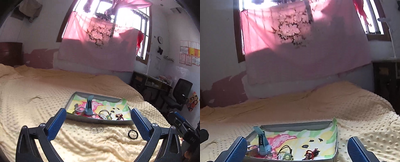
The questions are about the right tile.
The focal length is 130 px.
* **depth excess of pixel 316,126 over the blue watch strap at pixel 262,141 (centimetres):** 13
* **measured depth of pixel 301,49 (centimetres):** 126
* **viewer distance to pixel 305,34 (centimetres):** 125
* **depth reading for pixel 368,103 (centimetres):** 61
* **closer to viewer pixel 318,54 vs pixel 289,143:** pixel 289,143
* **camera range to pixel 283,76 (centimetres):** 131
